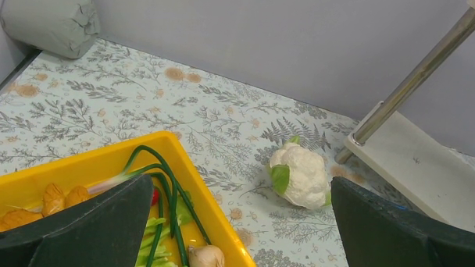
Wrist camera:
If the image centre were the origin and the x-axis pointed left, would the metal bar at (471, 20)'s x value be negative or positive?
Options: positive | negative
=> negative
Would the right arm have the shorter reach to the metal bar, if arms stood at the photo's left and right edges?
Options: yes | no
=> yes
